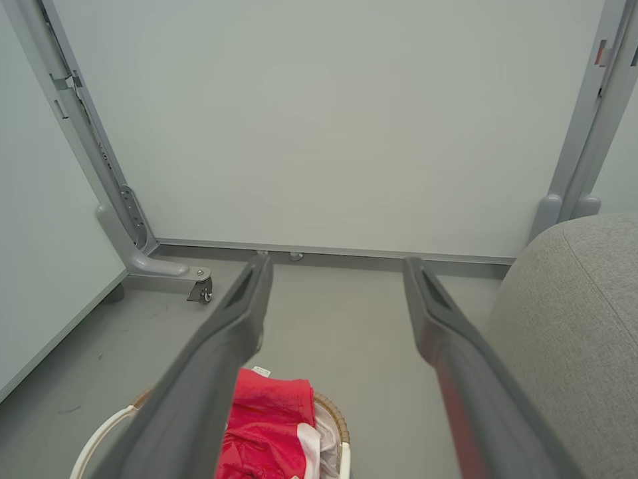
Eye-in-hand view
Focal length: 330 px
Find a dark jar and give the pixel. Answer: I can't see the dark jar here.
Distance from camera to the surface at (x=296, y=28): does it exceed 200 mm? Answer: Yes.
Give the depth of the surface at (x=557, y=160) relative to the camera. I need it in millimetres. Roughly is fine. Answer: 569 mm.
